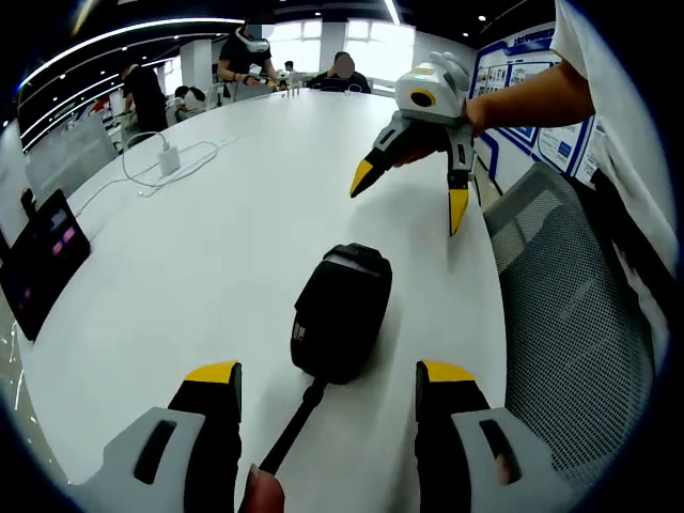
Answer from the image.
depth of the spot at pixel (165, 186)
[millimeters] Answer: About 326 mm.
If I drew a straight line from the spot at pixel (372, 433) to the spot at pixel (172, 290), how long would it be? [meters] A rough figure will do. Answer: About 0.23 m.
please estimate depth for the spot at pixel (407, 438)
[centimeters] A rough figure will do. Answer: About 12 cm.
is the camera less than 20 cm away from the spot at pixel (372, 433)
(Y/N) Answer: Y.
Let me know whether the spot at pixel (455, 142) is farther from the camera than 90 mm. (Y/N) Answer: Y.
